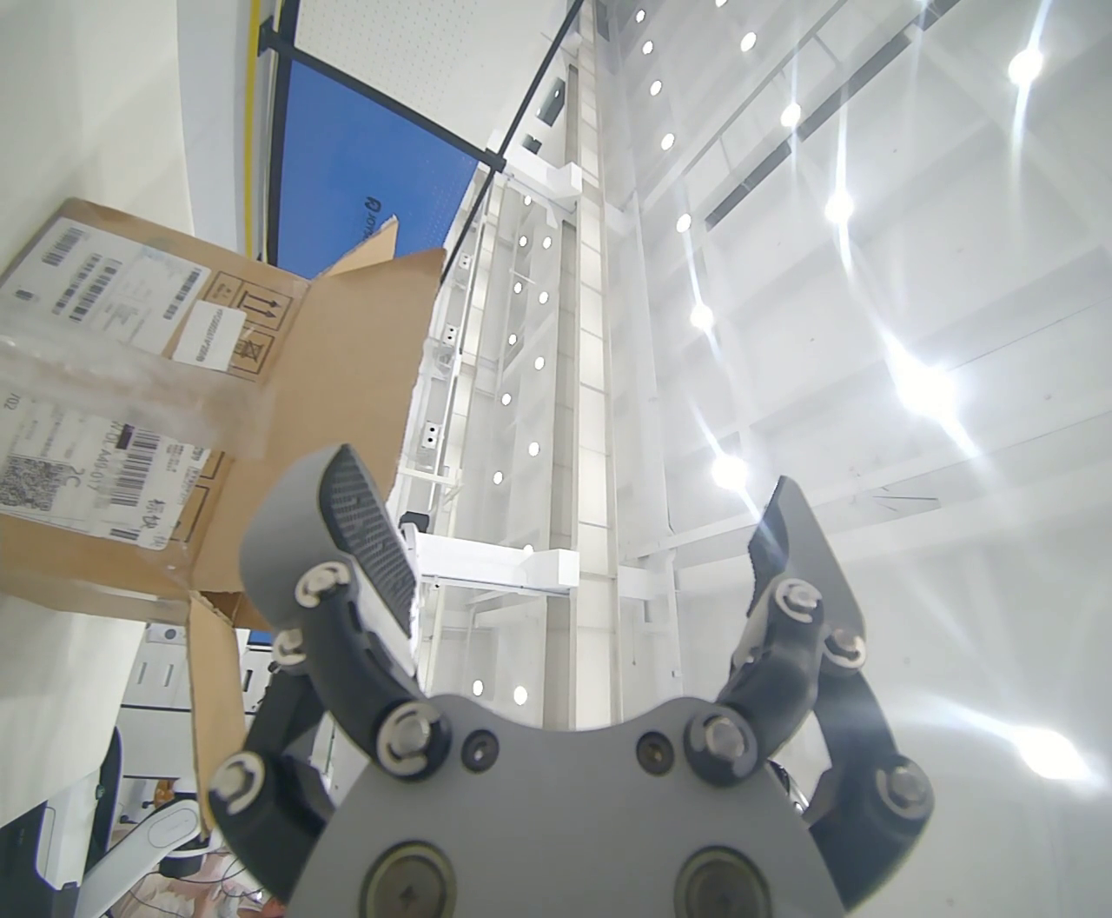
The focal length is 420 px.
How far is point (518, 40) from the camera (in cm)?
162.3
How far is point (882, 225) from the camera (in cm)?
341.0
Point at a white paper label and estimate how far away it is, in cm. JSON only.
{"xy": [210, 335], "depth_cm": 25.2}
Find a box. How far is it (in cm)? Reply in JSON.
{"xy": [330, 349], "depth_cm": 26.0}
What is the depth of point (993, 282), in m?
2.780
